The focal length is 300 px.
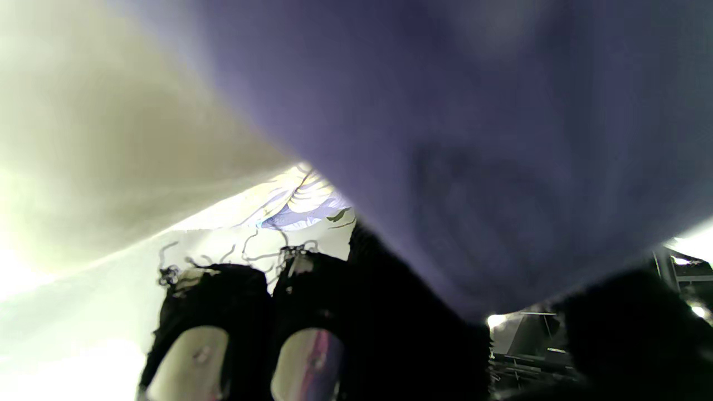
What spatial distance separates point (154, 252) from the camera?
612 mm

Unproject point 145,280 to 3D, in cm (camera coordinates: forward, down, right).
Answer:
(58.0, 14.9, -39.1)

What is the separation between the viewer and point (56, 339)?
1.485 ft

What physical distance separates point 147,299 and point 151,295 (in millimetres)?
11

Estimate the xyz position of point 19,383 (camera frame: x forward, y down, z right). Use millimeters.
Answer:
(412, 252, -461)

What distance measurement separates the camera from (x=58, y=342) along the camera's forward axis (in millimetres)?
454

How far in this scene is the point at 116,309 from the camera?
0.524 m

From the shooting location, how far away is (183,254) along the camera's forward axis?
0.673m

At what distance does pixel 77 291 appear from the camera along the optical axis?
490 millimetres

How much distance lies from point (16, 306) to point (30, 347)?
0.063m

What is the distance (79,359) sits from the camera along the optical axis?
1.532 feet

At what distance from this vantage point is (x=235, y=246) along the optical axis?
77.2cm

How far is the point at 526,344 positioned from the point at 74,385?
429.7cm

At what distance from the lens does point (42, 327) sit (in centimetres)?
44.6

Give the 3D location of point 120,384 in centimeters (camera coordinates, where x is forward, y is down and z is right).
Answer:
(50.5, 30.4, -38.5)
